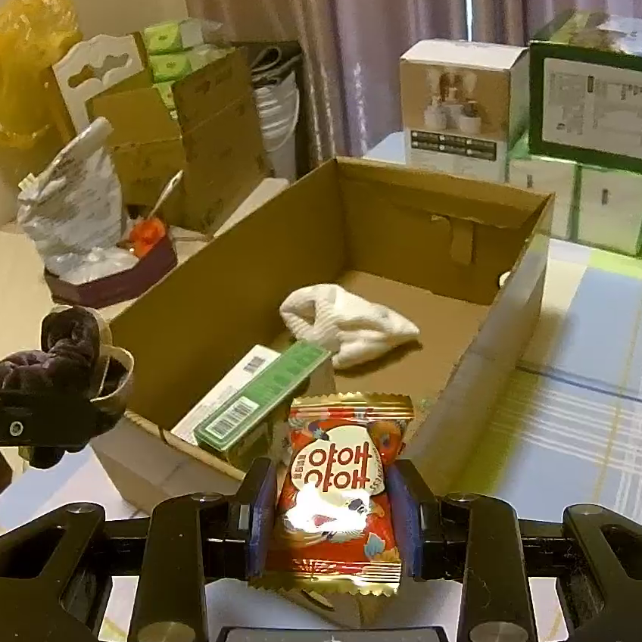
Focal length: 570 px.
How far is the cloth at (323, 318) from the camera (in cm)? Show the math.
True size ≈ 9.9 cm
Edges: (284, 299), (388, 351)
Size in the image = √((388 − 284)² + (351 − 299)²) = 116 px
Depth = focal length × true size ÷ size in the image = 570 × 9.9 ÷ 116 = 48.6 cm
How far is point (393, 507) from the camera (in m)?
0.126
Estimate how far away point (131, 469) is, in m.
0.333
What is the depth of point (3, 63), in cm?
121.5
